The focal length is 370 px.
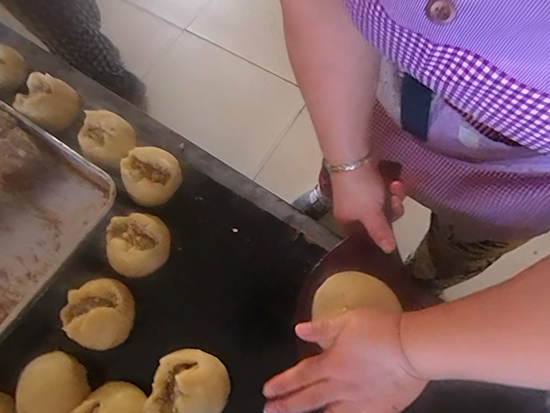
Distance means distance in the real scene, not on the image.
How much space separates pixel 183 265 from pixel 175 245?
0.028m

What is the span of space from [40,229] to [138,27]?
1.153m

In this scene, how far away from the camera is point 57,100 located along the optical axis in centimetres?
50.7

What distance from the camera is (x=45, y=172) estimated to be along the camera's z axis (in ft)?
1.595

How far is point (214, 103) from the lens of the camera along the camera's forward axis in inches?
67.46

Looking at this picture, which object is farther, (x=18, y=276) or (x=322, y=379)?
(x=18, y=276)

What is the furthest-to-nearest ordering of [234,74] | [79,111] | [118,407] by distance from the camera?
[234,74], [79,111], [118,407]

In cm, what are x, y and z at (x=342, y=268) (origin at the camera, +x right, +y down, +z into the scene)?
(7.9, 7.3, 44.8)

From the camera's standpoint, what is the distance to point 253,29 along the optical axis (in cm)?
181.4

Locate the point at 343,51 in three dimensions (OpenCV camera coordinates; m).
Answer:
(0.067, -0.153, 0.374)

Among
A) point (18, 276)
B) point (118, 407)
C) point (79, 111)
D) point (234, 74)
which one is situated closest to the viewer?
point (118, 407)

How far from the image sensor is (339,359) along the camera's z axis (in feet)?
1.265

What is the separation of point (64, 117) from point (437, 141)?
491 millimetres

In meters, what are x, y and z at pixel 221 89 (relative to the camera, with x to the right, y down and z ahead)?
(-0.248, -0.541, 1.726)

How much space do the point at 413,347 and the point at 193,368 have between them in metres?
0.221

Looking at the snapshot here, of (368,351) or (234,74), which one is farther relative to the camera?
(234,74)

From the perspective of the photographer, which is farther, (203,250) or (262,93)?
(262,93)

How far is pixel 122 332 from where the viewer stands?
414mm

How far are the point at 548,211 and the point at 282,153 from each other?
0.853 m

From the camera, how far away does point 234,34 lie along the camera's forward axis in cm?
175.1

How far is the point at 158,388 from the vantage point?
0.393m

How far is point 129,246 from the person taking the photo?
43.1 centimetres

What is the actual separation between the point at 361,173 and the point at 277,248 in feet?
0.464
